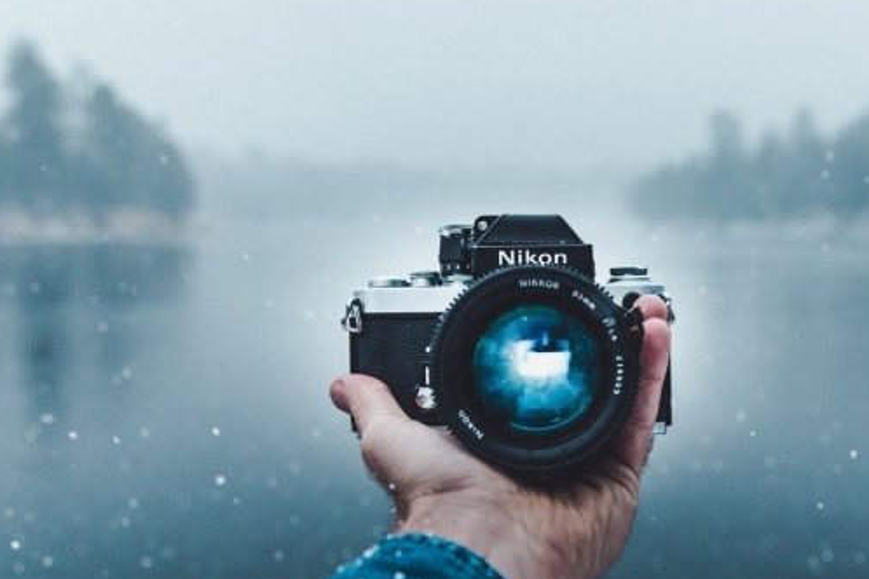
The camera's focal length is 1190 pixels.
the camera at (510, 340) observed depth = 538 millimetres
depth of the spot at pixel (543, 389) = 530 millimetres
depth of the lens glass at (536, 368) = 533 millimetres
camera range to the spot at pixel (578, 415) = 524 millimetres
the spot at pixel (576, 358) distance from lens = 535 millimetres
